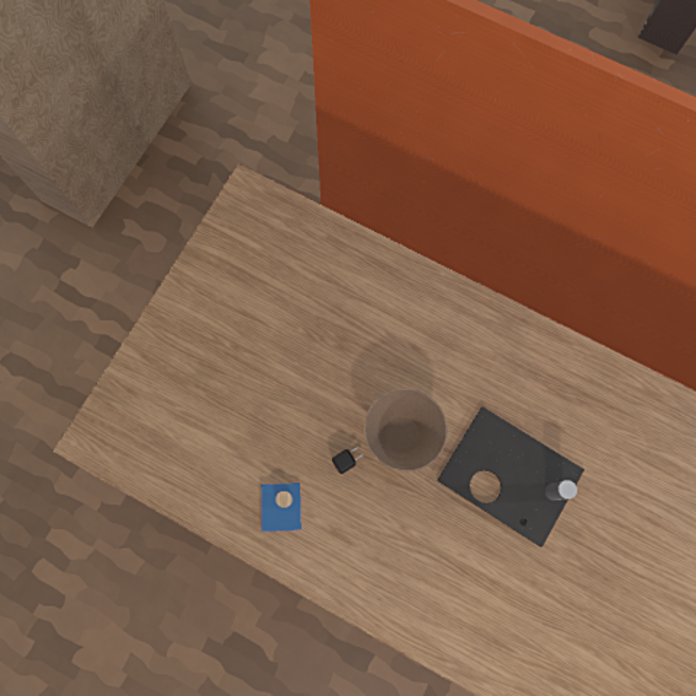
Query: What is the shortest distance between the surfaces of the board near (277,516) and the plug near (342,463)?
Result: 5 cm
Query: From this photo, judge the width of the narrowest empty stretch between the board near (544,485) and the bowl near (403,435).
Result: 4 cm
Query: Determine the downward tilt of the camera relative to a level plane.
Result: 75°
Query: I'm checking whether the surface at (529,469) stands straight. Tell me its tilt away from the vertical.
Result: 90°
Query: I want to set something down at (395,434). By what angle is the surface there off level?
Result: 0°
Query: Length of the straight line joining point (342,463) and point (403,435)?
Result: 10 cm
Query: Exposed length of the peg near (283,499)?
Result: 2 cm
